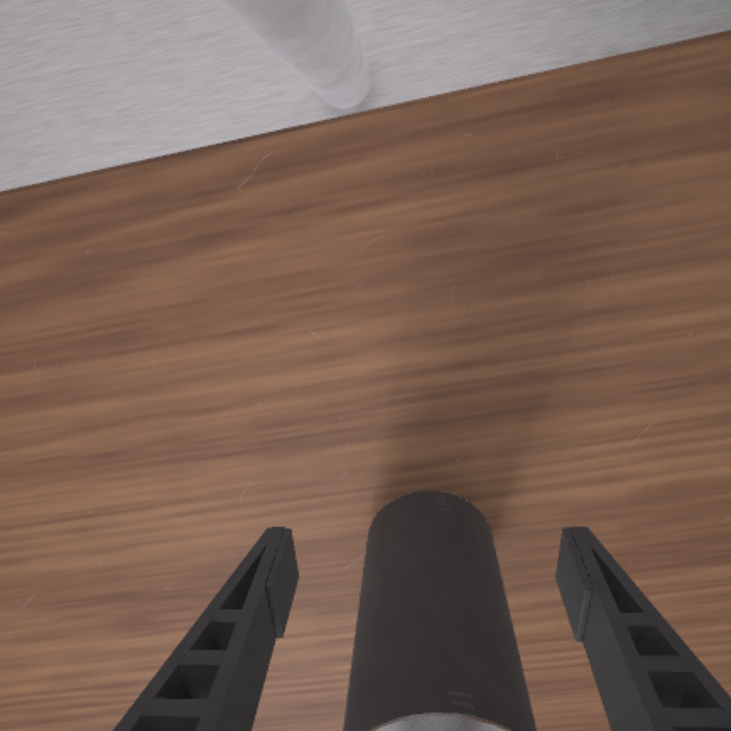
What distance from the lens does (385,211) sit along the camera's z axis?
0.206m

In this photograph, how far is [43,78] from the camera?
84.3cm

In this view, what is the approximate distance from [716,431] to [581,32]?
2.512ft

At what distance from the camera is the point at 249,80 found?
81.4 cm

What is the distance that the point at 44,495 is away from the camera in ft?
0.891

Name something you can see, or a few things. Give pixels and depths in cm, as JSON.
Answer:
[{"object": "can", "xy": [438, 687], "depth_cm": 14.7}]

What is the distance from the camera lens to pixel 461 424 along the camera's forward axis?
236 millimetres

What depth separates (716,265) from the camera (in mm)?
200

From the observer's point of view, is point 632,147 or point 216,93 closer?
point 632,147

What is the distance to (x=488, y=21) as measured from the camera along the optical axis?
29.70 inches

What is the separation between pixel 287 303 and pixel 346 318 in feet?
0.089

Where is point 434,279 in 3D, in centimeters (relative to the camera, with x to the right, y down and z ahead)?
(3.0, -3.7, 21.3)

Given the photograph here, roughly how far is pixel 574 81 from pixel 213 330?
0.588 ft

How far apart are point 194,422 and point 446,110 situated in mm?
181

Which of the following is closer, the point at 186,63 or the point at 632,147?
the point at 632,147

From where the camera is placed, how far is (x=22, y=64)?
0.839 m

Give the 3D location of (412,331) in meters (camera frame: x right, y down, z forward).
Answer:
(0.022, -0.015, 0.222)

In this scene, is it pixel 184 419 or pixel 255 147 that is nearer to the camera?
pixel 255 147
